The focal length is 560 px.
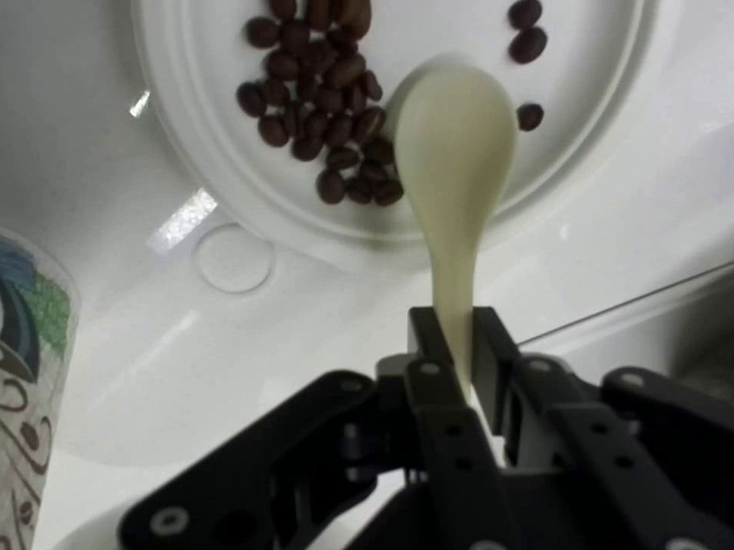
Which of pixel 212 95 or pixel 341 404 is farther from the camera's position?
pixel 212 95

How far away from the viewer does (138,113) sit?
0.164 m

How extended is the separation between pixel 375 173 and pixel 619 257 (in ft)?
0.365

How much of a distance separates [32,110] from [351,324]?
0.128 metres

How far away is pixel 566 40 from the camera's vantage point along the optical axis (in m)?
0.175

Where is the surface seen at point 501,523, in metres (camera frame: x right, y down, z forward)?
(0.018, 0.033, 0.074)

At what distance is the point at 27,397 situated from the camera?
138 millimetres

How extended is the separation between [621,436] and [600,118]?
129 millimetres

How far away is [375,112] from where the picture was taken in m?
0.174

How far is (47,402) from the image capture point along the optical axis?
0.487 feet

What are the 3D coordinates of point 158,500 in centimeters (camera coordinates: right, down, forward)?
(-3.3, 3.5, 8.7)

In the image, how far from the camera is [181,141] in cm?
16.8

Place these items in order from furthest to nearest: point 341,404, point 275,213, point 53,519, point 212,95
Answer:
1. point 53,519
2. point 275,213
3. point 212,95
4. point 341,404

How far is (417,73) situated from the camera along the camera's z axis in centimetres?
17.3

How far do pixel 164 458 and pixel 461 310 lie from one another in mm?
158

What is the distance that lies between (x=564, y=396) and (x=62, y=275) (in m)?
0.160

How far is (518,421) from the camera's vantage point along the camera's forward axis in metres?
0.128

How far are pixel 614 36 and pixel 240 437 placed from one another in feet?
0.530

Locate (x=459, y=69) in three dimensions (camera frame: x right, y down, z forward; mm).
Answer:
(28, -63, 172)

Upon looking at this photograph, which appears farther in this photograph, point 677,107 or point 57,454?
point 57,454

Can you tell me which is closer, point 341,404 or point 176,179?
point 341,404

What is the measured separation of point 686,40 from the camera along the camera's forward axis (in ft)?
0.600

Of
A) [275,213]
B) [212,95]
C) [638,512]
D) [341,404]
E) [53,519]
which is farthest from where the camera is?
[53,519]
